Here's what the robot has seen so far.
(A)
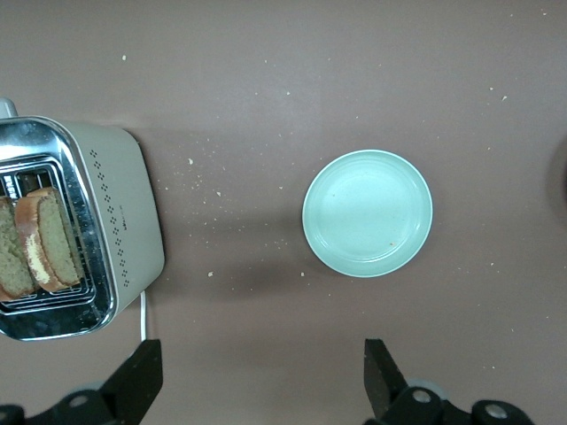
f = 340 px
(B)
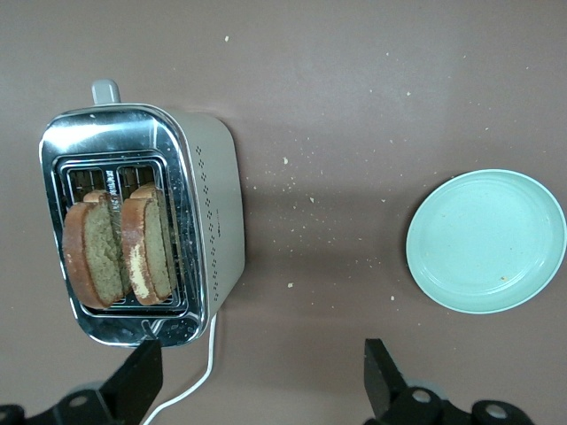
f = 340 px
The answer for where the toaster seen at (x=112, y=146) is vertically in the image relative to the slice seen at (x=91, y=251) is up.
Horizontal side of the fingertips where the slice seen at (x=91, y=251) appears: left
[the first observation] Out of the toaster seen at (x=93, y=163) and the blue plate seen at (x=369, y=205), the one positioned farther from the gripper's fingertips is the blue plate.
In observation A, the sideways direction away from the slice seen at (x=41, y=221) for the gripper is right.
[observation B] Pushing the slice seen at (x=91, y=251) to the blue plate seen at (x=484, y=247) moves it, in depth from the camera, farther
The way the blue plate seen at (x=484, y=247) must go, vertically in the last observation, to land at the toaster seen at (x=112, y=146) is up.
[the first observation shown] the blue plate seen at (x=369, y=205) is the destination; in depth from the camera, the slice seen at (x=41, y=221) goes farther
